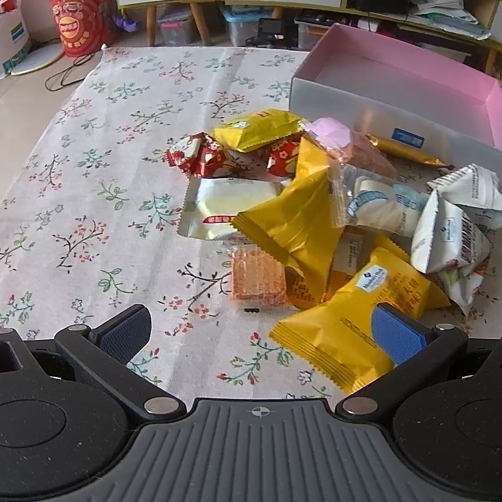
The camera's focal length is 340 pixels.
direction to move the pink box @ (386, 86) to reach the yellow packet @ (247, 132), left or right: left
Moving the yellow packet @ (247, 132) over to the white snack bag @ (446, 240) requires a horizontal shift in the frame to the right.
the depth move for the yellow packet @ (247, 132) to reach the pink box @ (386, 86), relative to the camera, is farther
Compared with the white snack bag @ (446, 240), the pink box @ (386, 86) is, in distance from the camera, farther.
